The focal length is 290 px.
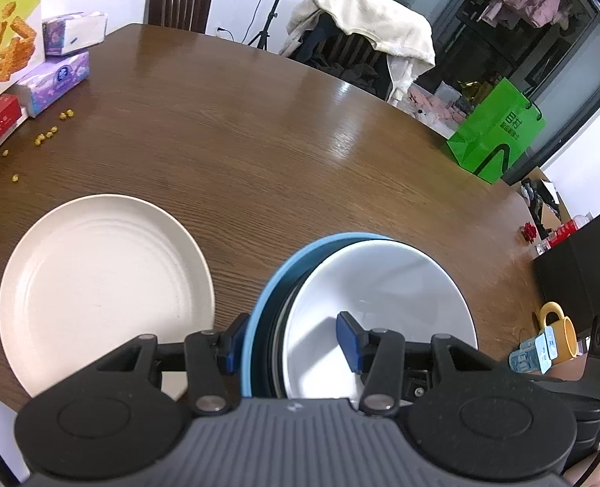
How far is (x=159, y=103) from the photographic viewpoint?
1.225 feet

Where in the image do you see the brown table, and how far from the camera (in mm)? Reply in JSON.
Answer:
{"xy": [298, 146], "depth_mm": 432}

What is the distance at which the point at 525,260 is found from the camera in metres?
0.587

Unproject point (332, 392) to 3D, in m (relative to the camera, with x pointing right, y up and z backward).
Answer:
(0.019, -0.087, -0.151)

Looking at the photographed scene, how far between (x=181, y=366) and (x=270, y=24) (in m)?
1.883

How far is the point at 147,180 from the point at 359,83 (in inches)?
49.28

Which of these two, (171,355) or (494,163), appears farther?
(494,163)

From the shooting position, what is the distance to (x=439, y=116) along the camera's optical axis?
2904 mm

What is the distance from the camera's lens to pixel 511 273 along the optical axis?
1.691ft

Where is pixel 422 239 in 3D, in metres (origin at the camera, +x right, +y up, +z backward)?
(0.197, 0.007, -0.433)

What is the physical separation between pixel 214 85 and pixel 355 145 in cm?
28.1

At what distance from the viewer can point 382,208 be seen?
43.1 cm

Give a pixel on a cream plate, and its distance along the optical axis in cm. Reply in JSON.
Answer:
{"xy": [102, 285], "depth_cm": 21.6}

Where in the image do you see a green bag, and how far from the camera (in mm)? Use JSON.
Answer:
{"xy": [495, 131], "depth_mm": 566}

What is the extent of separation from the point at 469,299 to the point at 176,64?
2.257 feet

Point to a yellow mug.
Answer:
(560, 331)

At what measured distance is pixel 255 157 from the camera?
38.4cm

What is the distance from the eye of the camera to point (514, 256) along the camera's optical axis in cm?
56.0

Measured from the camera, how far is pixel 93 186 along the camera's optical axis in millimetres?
266

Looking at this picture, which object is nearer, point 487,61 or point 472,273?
point 472,273

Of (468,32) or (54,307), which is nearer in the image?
(54,307)
